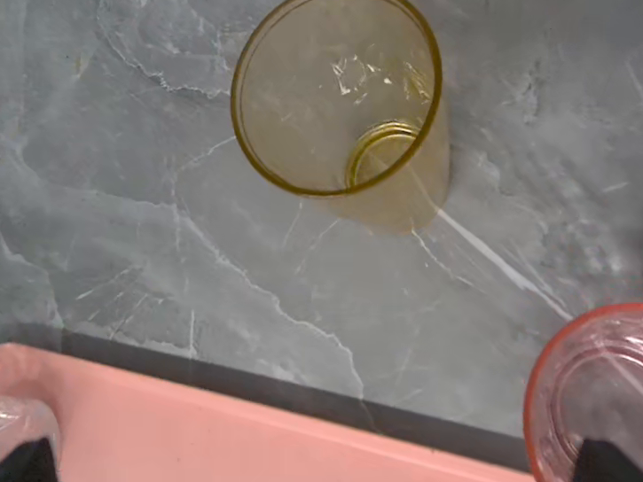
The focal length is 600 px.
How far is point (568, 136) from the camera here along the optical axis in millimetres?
334

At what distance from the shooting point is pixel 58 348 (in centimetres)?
40.1

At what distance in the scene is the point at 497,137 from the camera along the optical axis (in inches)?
13.56

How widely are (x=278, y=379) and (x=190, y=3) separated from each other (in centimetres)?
25.5

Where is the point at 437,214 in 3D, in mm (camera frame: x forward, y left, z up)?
(347, -66, 17)

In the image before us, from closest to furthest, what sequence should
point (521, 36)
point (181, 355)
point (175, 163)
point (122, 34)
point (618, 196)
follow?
point (618, 196) < point (521, 36) < point (181, 355) < point (175, 163) < point (122, 34)

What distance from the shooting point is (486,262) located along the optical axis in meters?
0.336

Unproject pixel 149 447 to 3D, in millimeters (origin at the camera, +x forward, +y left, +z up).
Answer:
(368, 101, -109)

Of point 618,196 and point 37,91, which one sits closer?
point 618,196

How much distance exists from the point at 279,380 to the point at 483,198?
0.492 feet

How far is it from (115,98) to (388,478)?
29.5 centimetres

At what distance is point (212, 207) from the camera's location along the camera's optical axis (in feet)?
1.270

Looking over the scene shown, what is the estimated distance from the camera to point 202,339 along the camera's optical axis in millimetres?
374

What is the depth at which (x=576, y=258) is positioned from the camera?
1.063ft

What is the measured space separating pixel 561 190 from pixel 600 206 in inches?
0.79

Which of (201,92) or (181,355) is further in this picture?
(201,92)

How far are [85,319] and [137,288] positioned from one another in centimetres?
4.1

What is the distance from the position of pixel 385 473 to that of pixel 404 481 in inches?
0.40

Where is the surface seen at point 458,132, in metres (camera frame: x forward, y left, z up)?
(0.351, -0.080, 0.062)

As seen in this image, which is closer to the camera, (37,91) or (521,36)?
(521,36)

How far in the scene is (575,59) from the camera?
1.111 ft

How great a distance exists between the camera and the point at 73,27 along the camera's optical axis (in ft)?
1.472

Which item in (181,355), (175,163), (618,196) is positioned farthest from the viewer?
(175,163)
